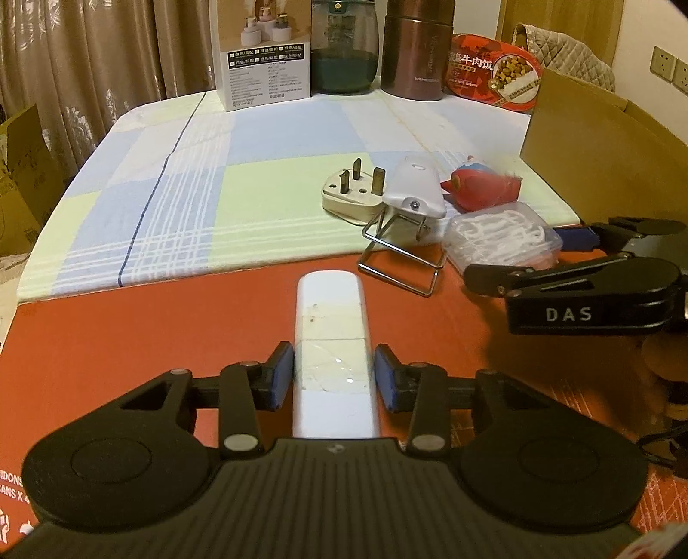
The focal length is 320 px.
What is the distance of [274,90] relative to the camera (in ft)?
1.337

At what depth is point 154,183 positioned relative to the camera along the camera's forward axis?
0.281 meters

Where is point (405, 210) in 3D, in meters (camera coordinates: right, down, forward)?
(0.040, -0.036, 0.182)

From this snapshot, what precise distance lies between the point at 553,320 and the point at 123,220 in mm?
318

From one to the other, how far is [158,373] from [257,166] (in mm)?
216

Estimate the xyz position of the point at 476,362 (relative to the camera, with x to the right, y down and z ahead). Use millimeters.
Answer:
(82, 52, 169)

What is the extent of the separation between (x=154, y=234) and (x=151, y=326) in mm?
89

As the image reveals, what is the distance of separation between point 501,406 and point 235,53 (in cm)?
46.3

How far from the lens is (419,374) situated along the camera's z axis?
0.331 ft

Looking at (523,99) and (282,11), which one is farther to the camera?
(523,99)

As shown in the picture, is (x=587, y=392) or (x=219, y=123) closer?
(x=587, y=392)

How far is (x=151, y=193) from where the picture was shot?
0.269m

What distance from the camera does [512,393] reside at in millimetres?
79

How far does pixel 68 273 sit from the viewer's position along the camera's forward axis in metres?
0.200

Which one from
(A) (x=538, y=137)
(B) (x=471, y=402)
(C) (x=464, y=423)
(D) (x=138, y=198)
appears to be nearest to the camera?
(B) (x=471, y=402)

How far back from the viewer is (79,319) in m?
0.175

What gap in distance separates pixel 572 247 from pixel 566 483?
0.216 m

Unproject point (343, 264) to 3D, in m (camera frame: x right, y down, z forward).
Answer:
(0.005, -0.006, 0.219)

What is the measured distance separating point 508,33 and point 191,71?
3.721 feet

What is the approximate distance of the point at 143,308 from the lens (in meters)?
0.186

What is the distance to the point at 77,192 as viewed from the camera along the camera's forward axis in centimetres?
27.6

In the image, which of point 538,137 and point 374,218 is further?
point 538,137

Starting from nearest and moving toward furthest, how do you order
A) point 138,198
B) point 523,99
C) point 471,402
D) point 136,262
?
1. point 471,402
2. point 136,262
3. point 138,198
4. point 523,99
